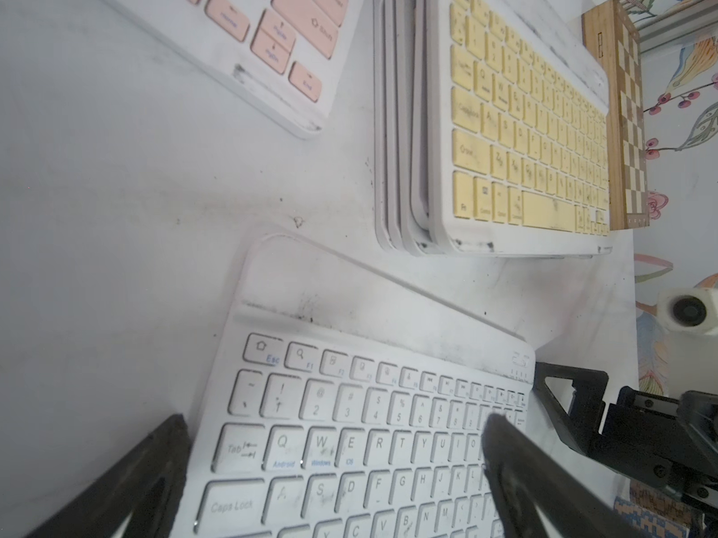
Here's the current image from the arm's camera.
**Question:** Please give distance of the spot at pixel (x=446, y=75) from the spot at pixel (x=618, y=77). Use centimetres. Number only.
**Answer:** 36.1

**Question:** nearer the camera? the spot at pixel (x=446, y=75) or the spot at pixel (x=623, y=409)
**Answer:** spot at pixel (x=446, y=75)

**Question:** Would you say the spot at pixel (x=203, y=392) or the spot at pixel (x=526, y=78) is farther from the camera?
**Answer:** spot at pixel (x=526, y=78)

**Question:** Does the spot at pixel (x=89, y=451) appear closer to the camera than the spot at pixel (x=332, y=141) in this picture?
**Answer:** Yep.

**Question:** Checking: how far is the spot at pixel (x=618, y=77) from my camera right now? Use centimetres. Number only.
**Answer:** 35.4

